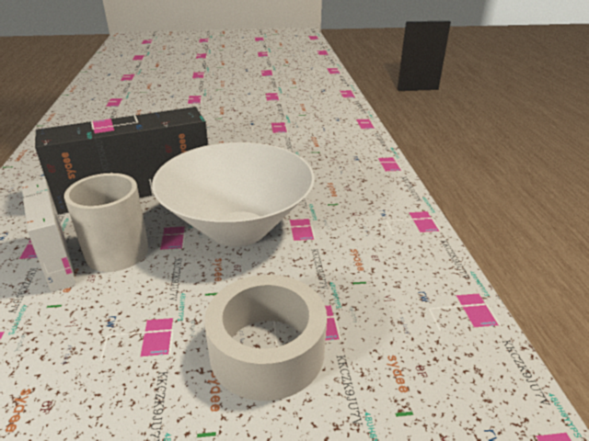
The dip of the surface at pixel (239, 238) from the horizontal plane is 52 deg.
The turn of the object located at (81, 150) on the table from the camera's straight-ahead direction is 67 deg.
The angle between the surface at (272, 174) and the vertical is 37 deg.
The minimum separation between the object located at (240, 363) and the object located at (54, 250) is 18 centimeters.
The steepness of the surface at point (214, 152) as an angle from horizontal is 54 deg.
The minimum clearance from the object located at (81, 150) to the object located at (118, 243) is 7 centimeters.
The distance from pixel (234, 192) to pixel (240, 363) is 30 centimeters.
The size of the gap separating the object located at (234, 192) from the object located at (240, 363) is 6 centimeters.
